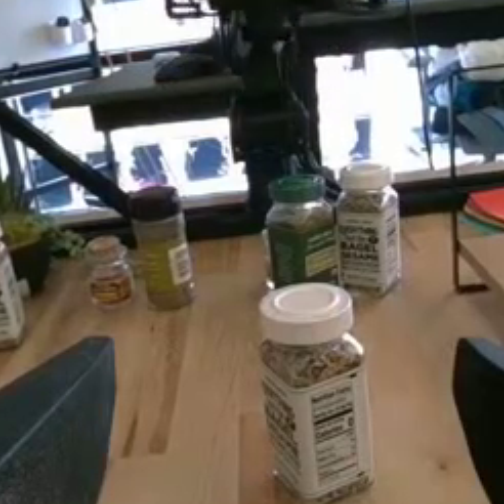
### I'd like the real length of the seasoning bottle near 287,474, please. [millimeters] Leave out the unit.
114

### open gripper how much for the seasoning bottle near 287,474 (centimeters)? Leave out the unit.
5.1

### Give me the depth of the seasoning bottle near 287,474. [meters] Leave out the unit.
0.347

